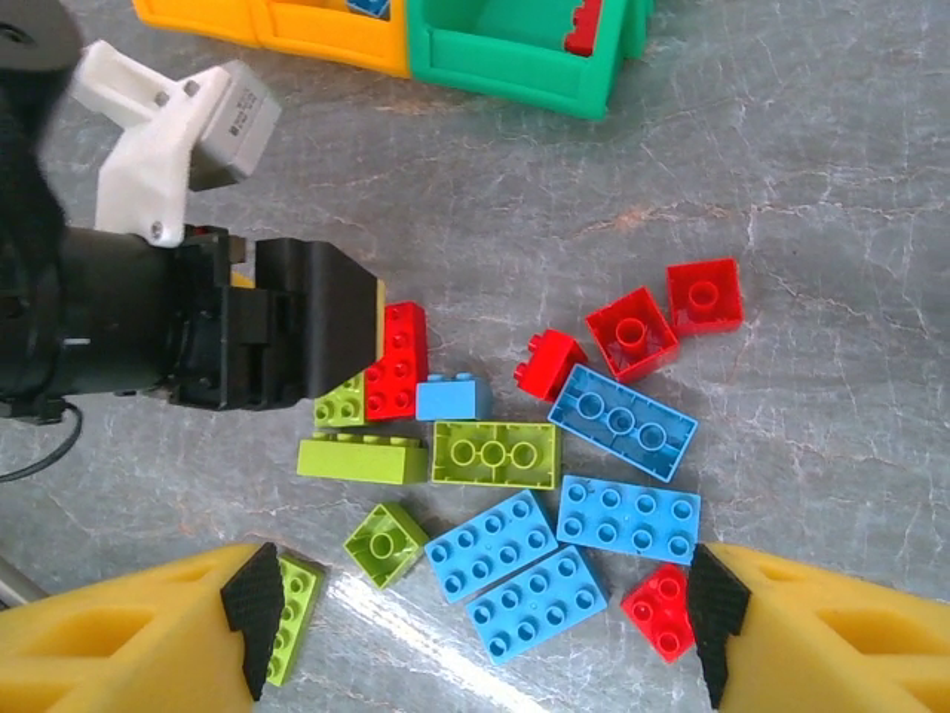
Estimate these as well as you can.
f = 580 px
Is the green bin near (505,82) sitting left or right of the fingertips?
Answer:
right
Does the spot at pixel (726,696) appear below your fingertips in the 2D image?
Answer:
yes
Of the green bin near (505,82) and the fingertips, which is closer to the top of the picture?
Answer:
the green bin near (505,82)
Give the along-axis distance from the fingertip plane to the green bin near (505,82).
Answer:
approximately 28.0 cm
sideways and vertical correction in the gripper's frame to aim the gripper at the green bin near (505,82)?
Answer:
right: 1.3 cm, then up: 6.7 cm
